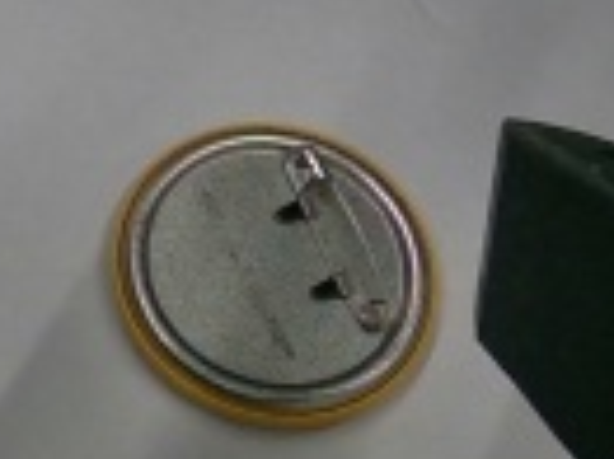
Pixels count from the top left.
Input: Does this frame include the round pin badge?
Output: yes
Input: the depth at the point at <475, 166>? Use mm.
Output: 160 millimetres, roughly.
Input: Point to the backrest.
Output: I can't spot any backrest.
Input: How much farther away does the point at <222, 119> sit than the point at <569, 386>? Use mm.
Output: Roughly 64 millimetres.
